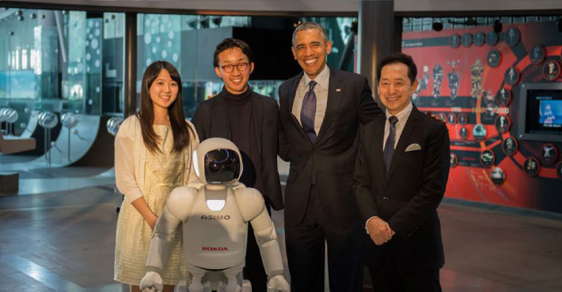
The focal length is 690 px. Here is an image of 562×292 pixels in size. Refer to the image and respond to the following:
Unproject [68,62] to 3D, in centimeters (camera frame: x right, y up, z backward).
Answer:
(-438, 173, -1430)

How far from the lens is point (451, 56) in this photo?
33.3 ft

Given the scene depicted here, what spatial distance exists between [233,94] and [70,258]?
3374 millimetres

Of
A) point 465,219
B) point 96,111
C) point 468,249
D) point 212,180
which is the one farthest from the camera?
point 96,111

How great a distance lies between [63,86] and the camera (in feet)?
46.7

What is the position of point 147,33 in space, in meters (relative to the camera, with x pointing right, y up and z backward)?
(-2.56, 2.16, -13.31)

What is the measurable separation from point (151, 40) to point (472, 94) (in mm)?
6268

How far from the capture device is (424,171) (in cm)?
306

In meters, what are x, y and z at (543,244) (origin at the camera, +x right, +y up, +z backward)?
(2.74, -1.02, -7.24)

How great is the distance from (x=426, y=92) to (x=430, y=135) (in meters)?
7.72

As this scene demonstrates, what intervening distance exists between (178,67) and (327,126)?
9.68 meters

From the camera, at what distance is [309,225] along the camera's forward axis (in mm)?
3662

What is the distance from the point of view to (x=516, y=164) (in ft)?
31.2

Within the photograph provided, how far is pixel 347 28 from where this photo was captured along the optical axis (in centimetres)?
1308

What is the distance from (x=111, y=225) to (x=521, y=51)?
19.0ft

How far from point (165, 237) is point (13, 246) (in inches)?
163

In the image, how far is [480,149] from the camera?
9953 mm

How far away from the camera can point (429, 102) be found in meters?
10.5

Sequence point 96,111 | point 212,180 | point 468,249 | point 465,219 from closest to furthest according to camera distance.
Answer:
point 212,180, point 468,249, point 465,219, point 96,111

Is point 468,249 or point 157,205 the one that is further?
point 468,249

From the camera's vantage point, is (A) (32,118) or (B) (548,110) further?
(A) (32,118)

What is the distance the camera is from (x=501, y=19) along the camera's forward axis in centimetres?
970
